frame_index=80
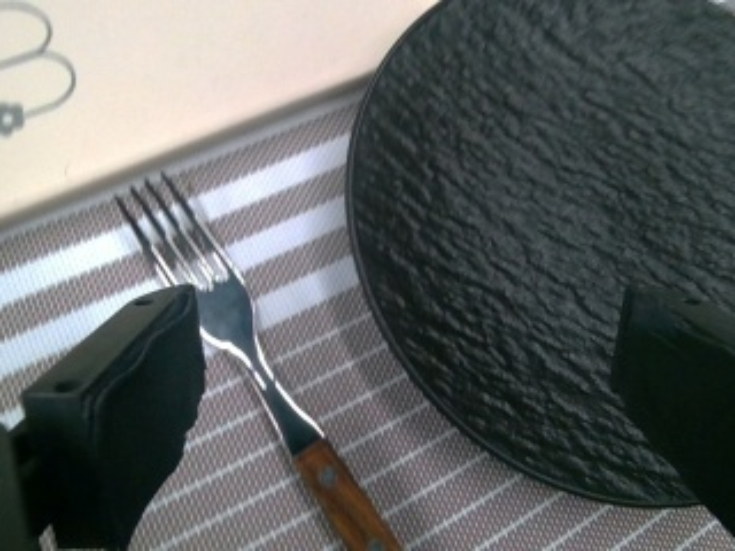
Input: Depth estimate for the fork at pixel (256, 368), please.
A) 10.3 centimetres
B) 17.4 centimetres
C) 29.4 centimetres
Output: B)
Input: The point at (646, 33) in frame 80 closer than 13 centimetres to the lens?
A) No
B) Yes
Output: A)
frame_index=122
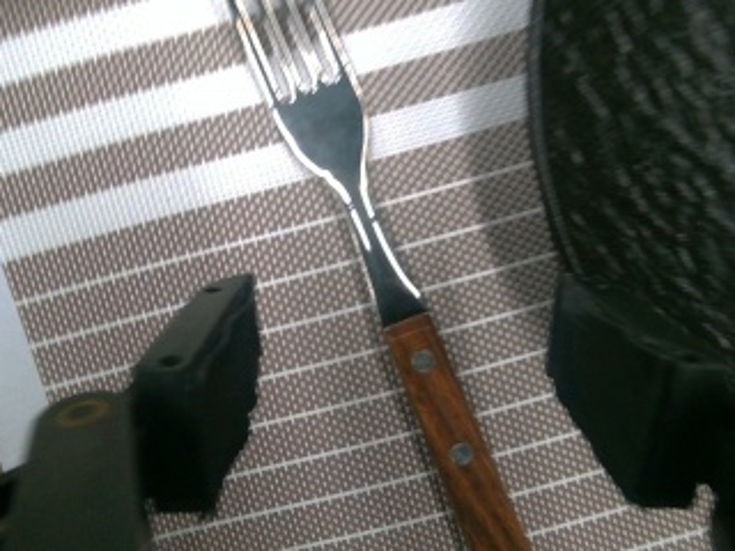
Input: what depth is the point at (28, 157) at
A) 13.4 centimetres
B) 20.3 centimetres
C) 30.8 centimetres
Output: A)
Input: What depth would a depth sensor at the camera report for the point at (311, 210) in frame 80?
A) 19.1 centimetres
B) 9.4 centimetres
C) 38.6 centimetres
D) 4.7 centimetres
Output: A)
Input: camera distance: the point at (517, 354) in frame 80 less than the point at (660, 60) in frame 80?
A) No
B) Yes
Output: B)
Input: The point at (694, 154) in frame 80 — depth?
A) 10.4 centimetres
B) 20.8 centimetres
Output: B)
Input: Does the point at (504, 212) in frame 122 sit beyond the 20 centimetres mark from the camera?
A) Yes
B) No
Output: B)
